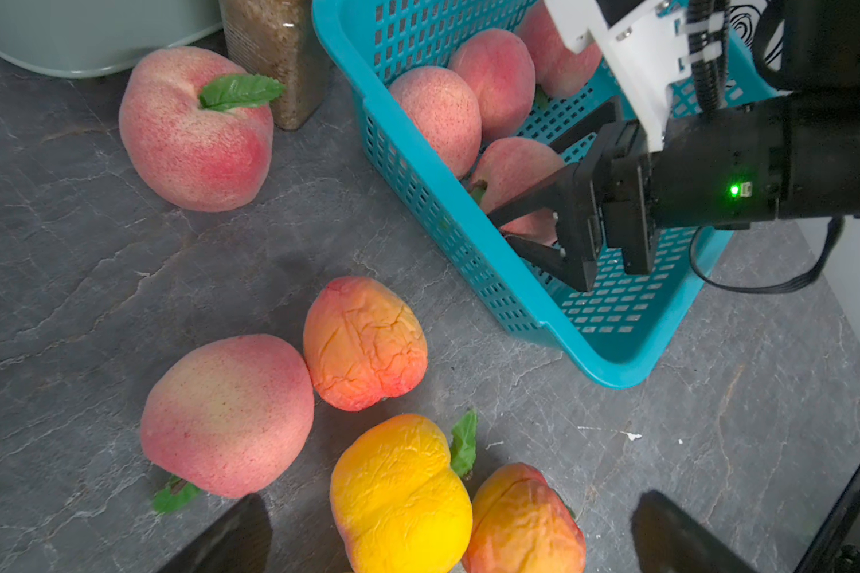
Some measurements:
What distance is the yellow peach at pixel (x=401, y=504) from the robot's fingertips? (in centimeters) The gap between the jaw tips and the yellow peach at pixel (x=401, y=504) is about 10.2 cm.
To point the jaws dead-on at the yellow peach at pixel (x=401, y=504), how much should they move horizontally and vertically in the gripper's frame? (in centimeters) To center the yellow peach at pixel (x=401, y=504) on the tool axis, the gripper moves 2.4 cm to the left and 8.0 cm down.
